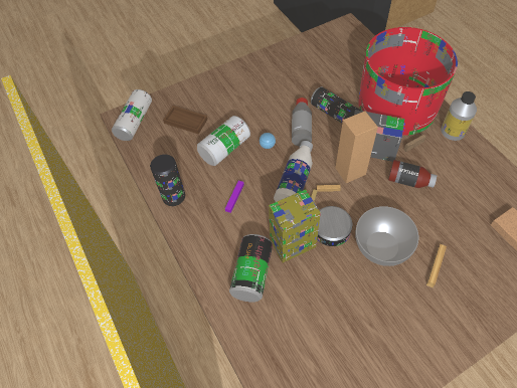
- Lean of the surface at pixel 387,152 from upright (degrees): 0
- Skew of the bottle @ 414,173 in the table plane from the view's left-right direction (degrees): 20
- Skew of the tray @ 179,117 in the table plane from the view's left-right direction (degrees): 23
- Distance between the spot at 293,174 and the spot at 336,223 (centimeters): 14.7
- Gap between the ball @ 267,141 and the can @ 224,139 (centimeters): 2.4
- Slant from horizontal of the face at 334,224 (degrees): 0
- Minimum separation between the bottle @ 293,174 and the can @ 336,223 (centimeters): 4.6
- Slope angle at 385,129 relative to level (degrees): 1
